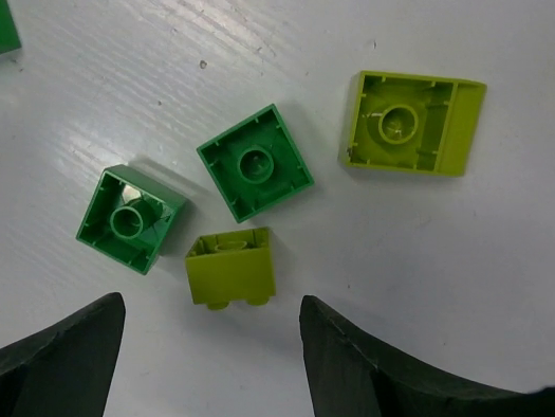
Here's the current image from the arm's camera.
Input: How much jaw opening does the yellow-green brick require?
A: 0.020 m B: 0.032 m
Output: B
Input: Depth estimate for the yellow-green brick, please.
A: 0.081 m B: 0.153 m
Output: B
